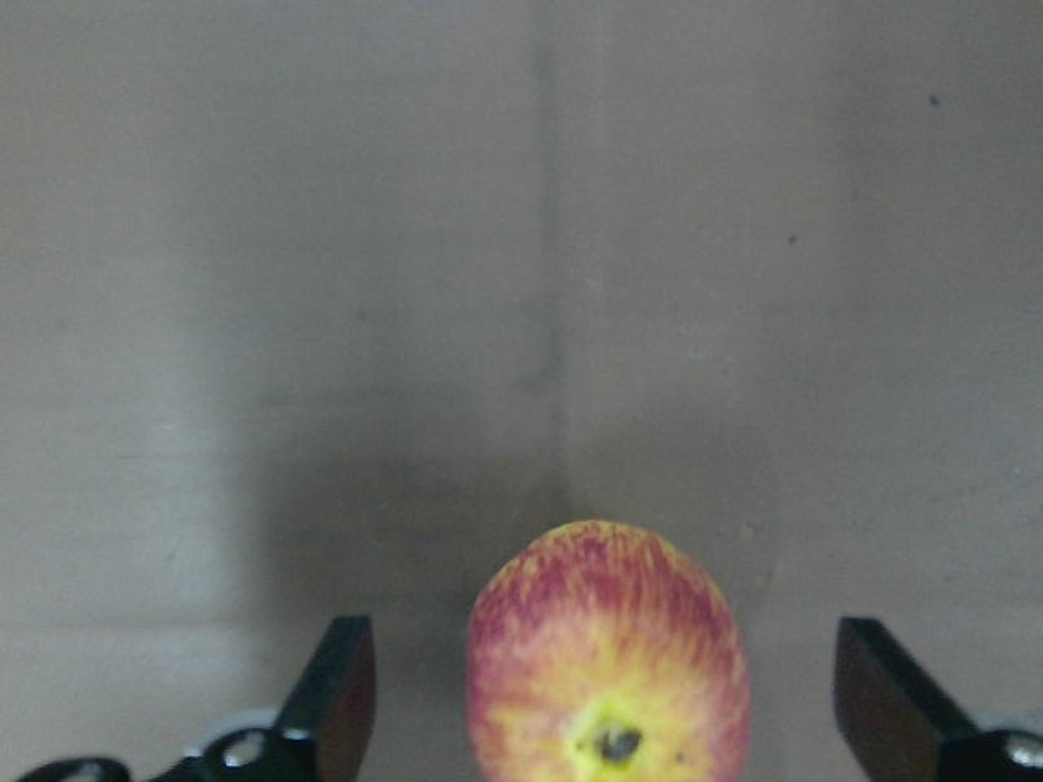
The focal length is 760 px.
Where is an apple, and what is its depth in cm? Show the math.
Position in the image: (607, 660)
Edges: (468, 650), (742, 650)
Size in the image = 742 - 468 = 274 px
Real size ≈ 5.7 cm
Depth = focal length × real size / size in the image = 760 × 5.7 / 274 = 15.8 cm
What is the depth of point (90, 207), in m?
0.189
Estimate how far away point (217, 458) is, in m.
0.199
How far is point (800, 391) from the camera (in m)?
0.194
